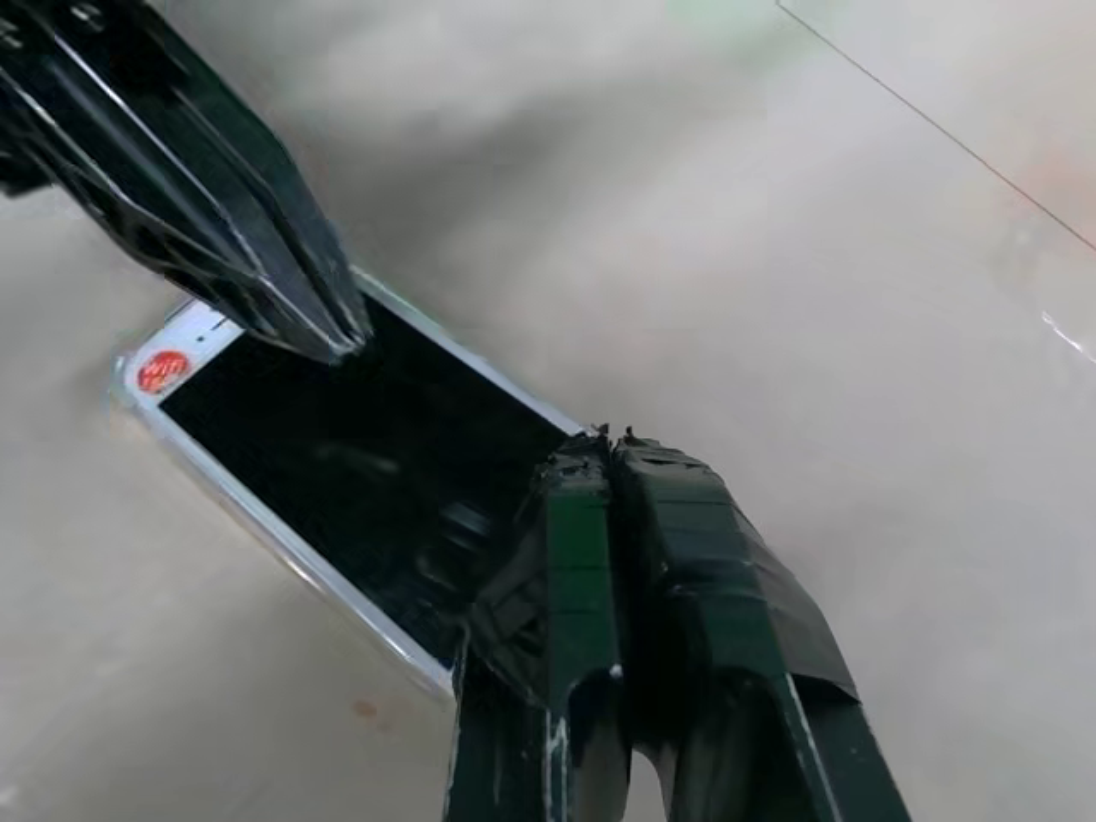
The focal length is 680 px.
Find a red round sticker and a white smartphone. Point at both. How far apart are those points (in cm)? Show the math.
Red round sticker: pixel (165, 367), depth ≈ 15.4 cm
White smartphone: pixel (379, 471), depth ≈ 14.3 cm
Gap across the image ≈ 5.7 cm
Depth gap = 15.4 - 14.3 = 1.1 cm
Straight-line distance = √(gap across the image² + depth gap²) = √(5.7² + 1.1²) = 5.8 cm
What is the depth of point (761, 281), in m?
0.175
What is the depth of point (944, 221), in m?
0.189
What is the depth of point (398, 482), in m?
0.142
